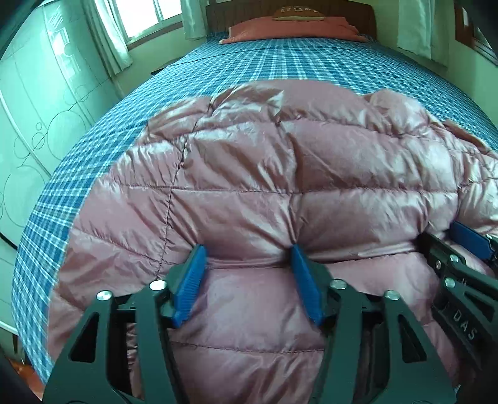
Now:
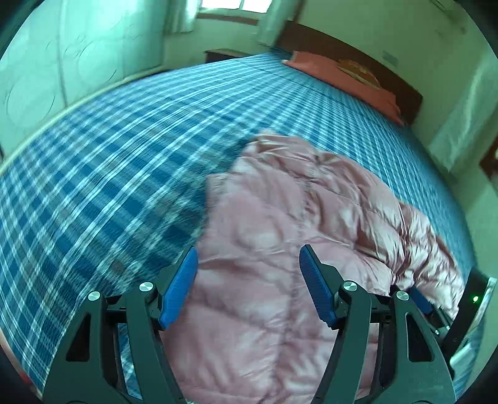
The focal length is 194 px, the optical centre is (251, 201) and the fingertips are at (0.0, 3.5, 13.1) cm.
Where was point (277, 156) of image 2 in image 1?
[158, 129]
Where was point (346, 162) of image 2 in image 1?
[246, 86]
